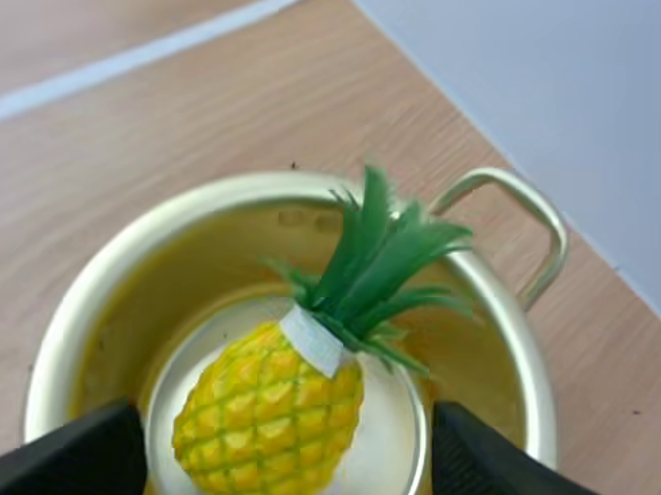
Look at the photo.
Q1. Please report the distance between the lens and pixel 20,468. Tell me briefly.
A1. The depth is 77 millimetres.

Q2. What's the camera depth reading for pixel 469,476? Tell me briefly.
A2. Maybe 86 millimetres.

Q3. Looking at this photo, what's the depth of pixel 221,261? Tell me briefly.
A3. Roughly 212 millimetres from the viewpoint.

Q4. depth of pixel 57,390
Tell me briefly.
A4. That's 147 millimetres.

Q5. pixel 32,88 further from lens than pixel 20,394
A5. yes

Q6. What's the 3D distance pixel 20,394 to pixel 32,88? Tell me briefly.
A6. Just about 162 millimetres.

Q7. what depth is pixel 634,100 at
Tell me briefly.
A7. I'd estimate 248 millimetres.

